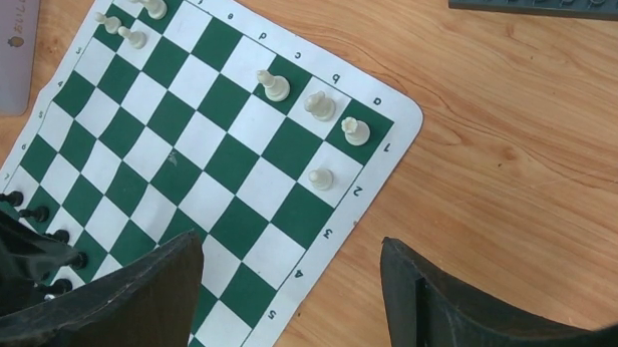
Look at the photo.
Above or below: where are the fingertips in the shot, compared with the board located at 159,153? below
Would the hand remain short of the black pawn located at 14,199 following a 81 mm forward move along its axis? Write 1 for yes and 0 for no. 1
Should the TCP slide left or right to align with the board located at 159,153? left
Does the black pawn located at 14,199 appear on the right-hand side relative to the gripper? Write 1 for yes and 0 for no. 0
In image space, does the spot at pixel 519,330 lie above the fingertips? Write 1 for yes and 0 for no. 0
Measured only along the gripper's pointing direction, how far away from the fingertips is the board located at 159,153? 180 mm
